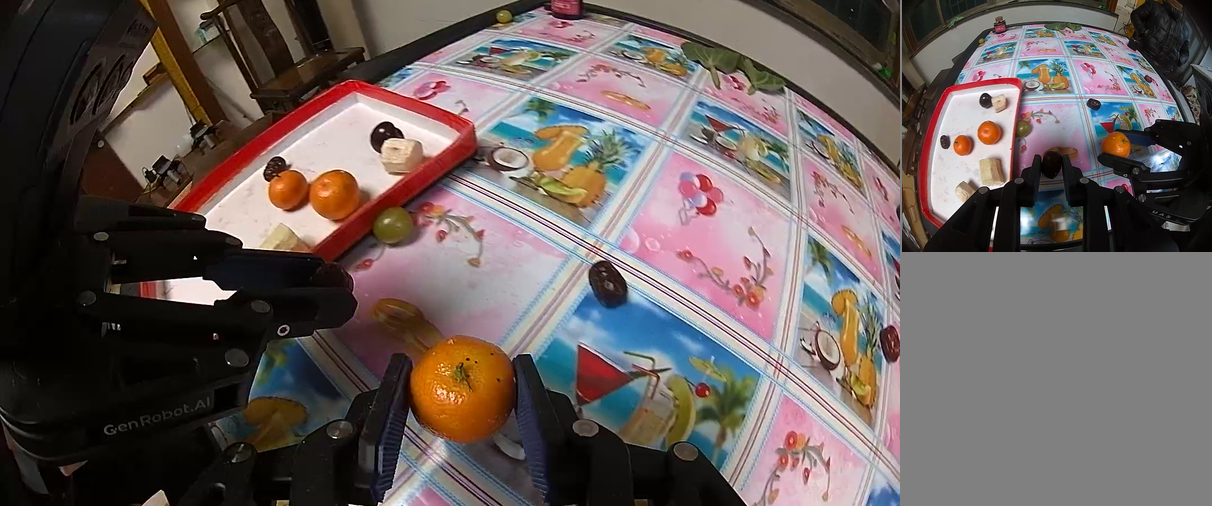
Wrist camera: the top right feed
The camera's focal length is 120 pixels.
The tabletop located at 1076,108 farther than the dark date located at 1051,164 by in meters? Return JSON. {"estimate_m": 0.105}
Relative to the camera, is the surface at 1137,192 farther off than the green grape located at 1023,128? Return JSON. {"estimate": false}
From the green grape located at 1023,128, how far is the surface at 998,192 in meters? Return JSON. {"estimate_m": 0.116}
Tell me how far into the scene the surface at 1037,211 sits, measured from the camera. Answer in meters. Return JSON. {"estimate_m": 0.139}
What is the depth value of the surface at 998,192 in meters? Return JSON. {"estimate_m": 0.071}
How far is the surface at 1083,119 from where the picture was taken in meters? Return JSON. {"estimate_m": 0.210}
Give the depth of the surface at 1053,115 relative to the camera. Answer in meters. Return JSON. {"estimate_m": 0.211}
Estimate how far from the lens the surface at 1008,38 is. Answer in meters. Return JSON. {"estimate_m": 0.360}
